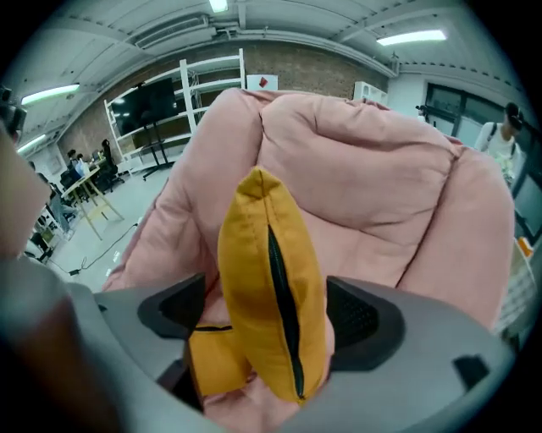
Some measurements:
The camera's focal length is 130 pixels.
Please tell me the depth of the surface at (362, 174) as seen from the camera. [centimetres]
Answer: 14.6 centimetres
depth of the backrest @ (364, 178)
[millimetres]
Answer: 146 millimetres
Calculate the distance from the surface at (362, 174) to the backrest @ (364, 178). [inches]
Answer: 0.2 inches
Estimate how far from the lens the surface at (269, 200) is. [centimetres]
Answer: 9.4 centimetres
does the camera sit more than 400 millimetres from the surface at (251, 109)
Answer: No
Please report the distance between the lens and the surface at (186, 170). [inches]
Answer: 8.6 inches
